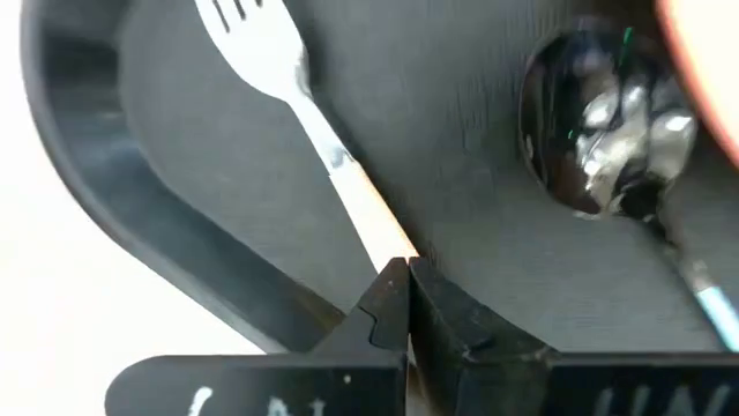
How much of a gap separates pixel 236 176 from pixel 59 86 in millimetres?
67

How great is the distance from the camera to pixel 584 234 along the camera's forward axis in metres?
0.12

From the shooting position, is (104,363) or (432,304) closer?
(432,304)

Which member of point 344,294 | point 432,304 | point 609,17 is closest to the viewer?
point 432,304

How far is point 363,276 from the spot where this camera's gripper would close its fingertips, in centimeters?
3.5

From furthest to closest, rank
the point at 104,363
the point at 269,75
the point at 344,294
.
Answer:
1. the point at 104,363
2. the point at 344,294
3. the point at 269,75

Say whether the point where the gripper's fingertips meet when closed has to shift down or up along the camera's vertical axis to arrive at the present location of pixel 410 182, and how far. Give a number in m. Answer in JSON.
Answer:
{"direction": "up", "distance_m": 0.029}

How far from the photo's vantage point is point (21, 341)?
203 mm

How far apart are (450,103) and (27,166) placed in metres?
0.18

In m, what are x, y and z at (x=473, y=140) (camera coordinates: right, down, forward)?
(0.032, -0.023, 0.119)

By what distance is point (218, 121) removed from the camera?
13.5 centimetres

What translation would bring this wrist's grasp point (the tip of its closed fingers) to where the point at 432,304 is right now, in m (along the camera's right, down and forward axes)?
(0.002, -0.001, -0.037)

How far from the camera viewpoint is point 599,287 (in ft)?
0.41

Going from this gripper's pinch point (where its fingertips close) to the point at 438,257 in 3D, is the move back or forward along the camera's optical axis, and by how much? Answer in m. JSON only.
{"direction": "forward", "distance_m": 0.024}

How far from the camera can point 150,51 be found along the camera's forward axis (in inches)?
5.20

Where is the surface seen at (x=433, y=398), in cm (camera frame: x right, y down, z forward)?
(1.2, 3.7, 7.5)

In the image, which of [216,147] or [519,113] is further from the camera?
[216,147]

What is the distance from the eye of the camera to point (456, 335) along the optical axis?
61 millimetres

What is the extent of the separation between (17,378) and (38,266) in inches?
3.44

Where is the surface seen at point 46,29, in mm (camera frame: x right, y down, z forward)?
(-107, -60, 122)

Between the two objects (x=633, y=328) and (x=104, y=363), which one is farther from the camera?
(x=104, y=363)

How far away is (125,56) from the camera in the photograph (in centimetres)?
13.5

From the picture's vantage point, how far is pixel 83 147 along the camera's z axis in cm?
13.6

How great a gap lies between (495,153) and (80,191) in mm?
149

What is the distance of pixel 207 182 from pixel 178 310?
0.07 m

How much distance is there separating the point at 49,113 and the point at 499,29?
0.15 meters

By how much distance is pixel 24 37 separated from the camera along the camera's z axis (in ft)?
0.40
